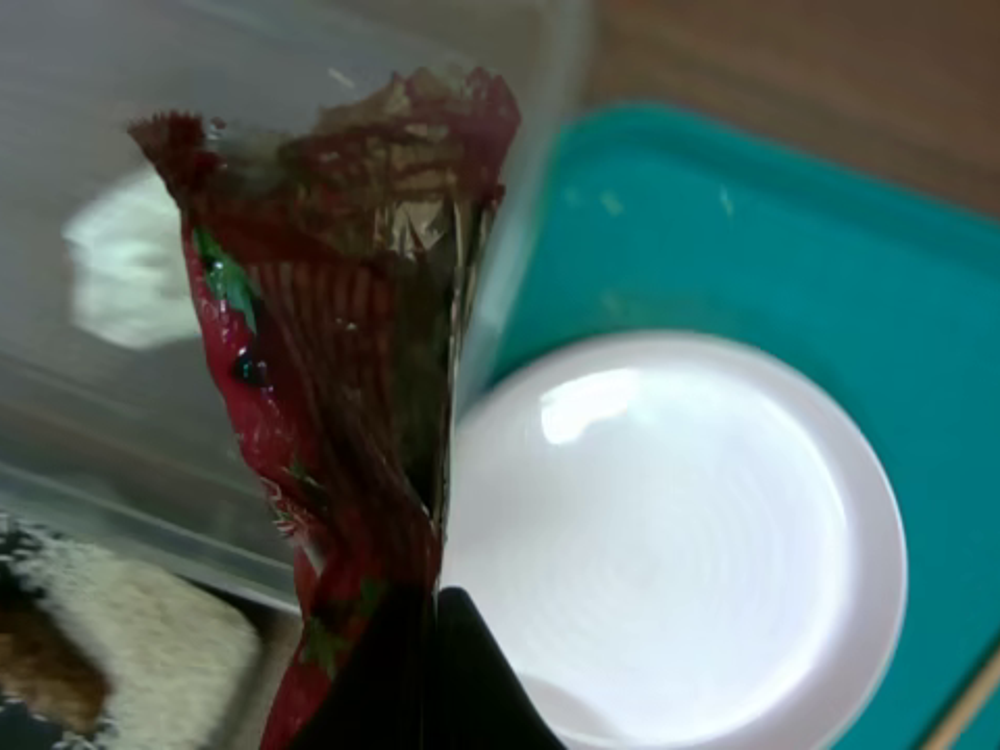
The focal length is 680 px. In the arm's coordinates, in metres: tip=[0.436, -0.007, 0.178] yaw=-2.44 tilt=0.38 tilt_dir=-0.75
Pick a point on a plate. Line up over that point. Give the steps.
Plate: at (680, 561)
Going straight down, the gripper lands at: (446, 425)
Offset right in the picture: about 0.096 m
Offset up in the picture: about -0.054 m
Picture right, in the arm's axes = (cos(yaw), sin(yaw)) = (cos(-2.44), sin(-2.44)) = (-0.764, -0.645)
Picture up, in the arm's axes = (-sin(yaw), cos(yaw)) = (0.645, -0.764)
Move = offset right * picture right + offset up * picture up = 0.096 * (-0.764, -0.645) + (-0.054) * (0.645, -0.764) = (-0.108, -0.021) m
New position = tip + move = (0.436, -0.007) + (-0.108, -0.021) = (0.328, -0.028) m
Distance to move = sqrt((-0.108)^2 + (-0.021)^2) = 0.110 m
Already lined up (within 0.02 m)? 0.110 >= 0.02, so no
